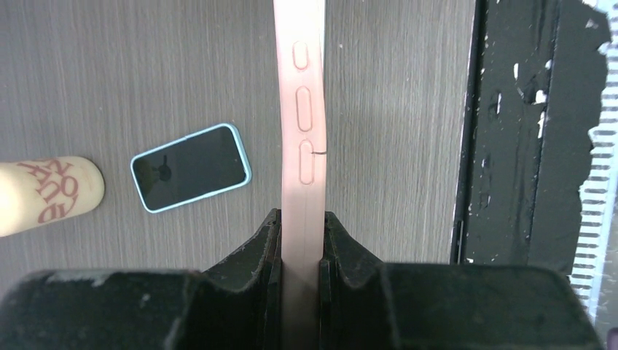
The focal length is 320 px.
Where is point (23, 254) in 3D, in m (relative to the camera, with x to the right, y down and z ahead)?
(-0.431, 0.120, 0.471)

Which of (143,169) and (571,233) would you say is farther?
(143,169)

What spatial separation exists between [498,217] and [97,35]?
51.4 cm

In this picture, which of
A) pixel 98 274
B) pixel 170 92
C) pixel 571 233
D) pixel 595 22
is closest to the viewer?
pixel 98 274

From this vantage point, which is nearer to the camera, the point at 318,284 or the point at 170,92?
the point at 318,284

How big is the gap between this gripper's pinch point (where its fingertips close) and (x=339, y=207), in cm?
21.3

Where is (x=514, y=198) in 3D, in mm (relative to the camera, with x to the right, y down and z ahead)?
(209, 23, 317)

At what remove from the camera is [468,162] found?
32.5 centimetres

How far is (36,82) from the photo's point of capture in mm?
419

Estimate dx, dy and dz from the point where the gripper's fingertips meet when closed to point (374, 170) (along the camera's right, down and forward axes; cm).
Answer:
(7.5, -2.3, 19.5)

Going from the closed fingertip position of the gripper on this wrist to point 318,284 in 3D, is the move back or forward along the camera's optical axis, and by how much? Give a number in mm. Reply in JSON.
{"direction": "back", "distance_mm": 63}

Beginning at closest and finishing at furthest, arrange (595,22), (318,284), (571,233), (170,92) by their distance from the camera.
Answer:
(318,284) → (595,22) → (571,233) → (170,92)

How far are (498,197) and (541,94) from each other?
0.350 ft

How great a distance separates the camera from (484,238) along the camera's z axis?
329mm

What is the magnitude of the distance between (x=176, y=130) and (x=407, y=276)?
1.307 feet

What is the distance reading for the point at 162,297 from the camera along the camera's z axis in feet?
0.105

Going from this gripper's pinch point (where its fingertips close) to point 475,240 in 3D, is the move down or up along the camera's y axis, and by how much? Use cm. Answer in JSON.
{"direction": "down", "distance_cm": 5.1}

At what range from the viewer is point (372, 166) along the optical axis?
34.4 cm

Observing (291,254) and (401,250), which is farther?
(401,250)

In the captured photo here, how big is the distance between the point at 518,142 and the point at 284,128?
1.020 feet

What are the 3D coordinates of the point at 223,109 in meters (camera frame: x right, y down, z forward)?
(-0.100, -0.077, 0.369)

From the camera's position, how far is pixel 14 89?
429 millimetres

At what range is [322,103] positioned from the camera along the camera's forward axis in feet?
0.275

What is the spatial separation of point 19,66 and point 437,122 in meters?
0.541

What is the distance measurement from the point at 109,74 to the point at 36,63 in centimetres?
11.6

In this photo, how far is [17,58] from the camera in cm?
42.0

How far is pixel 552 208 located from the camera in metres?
0.309
